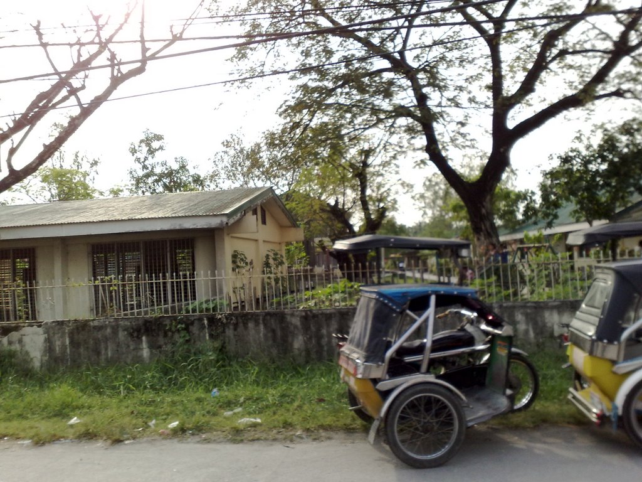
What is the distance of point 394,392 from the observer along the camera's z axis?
17.3 feet

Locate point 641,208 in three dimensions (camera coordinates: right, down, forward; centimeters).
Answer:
(684, -70, 1284)

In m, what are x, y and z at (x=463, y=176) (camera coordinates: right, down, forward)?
(3.74, -1.70, 15.72)

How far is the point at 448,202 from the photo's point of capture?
33.3 m

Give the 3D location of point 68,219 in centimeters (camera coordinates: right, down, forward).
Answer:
(-576, -48, 1367)

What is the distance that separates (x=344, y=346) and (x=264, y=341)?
2.86 meters

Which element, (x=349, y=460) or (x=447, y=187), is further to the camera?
(x=447, y=187)

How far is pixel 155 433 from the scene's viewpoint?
21.5ft

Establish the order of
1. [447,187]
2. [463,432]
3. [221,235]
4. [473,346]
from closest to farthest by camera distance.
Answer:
[463,432] → [473,346] → [221,235] → [447,187]

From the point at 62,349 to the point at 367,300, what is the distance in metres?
5.59

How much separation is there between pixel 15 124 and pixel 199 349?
500cm

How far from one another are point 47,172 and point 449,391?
1365 inches

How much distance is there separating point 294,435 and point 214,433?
90 centimetres

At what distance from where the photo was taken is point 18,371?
912cm

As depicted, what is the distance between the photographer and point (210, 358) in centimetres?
856

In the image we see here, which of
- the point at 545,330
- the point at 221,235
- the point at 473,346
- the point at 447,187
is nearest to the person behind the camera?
the point at 473,346

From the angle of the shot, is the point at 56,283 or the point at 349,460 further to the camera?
the point at 56,283

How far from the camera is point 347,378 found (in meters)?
5.84

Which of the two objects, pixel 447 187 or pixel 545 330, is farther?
pixel 447 187

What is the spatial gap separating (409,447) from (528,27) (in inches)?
295

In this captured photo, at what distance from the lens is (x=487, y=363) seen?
243 inches

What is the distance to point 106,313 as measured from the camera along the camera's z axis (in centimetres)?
952

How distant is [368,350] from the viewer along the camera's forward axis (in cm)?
554
